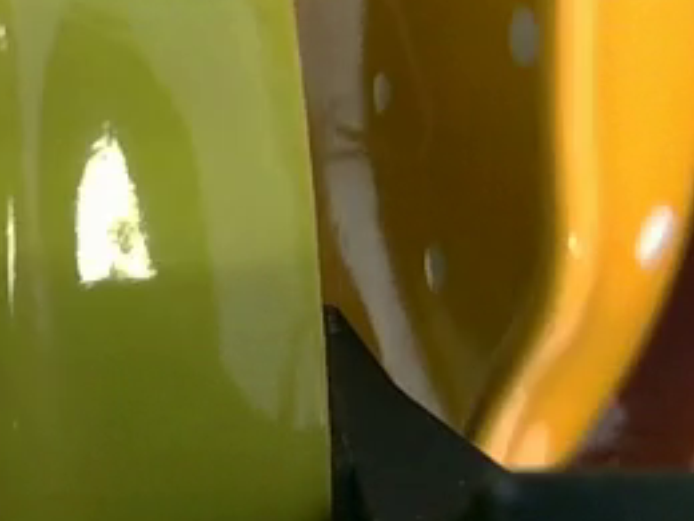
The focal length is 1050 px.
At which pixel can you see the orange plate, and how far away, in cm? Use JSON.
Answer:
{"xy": [617, 9], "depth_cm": 9.2}

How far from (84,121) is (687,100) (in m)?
0.061

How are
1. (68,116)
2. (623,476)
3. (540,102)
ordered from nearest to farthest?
(623,476) → (68,116) → (540,102)

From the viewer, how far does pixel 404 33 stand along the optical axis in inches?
4.79

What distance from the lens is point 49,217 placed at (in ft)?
0.206

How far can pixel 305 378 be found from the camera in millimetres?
74

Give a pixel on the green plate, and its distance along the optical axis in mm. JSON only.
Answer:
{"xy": [108, 89], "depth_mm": 63}

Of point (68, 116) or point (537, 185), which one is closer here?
point (68, 116)

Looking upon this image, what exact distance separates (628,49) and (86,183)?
5.3cm

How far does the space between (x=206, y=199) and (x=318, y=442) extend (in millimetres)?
20

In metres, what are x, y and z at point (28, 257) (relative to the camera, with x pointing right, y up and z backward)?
(-0.020, 0.000, -0.063)

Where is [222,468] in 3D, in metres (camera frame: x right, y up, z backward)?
(-0.009, -0.014, -0.071)

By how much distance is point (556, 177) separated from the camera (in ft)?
0.314

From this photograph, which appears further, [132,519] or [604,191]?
[604,191]

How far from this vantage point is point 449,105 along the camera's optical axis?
0.113m

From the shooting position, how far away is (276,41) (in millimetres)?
70

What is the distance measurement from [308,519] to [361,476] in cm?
1.0

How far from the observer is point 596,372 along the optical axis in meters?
0.113

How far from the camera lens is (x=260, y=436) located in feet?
0.237
